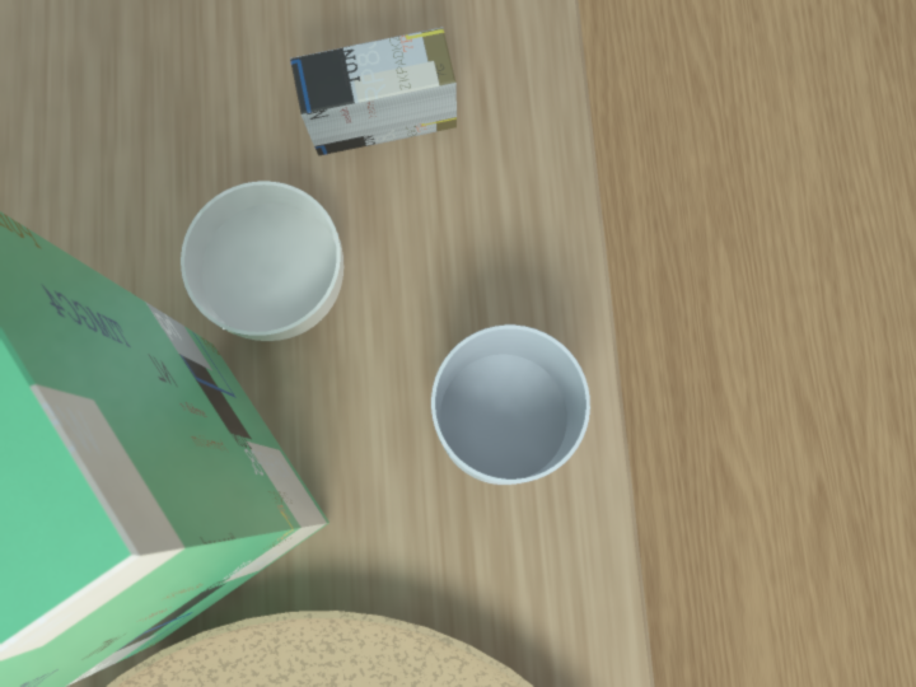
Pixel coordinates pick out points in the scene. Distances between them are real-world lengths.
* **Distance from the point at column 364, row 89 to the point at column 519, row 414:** 5.8 inches
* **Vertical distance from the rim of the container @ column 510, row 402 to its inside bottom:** 2.1 inches
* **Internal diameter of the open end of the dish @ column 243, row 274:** 2.5 inches
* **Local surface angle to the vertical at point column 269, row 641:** 56°
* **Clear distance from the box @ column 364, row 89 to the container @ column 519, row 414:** 4.1 inches
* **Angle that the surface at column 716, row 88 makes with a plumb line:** 90°
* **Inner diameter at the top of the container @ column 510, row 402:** 2.1 inches
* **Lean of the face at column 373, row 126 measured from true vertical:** 0°
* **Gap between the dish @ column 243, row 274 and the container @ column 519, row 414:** 2.2 inches
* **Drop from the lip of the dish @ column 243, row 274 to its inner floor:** 0.7 inches
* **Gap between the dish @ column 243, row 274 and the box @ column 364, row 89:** 1.0 inches
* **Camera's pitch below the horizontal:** 80°
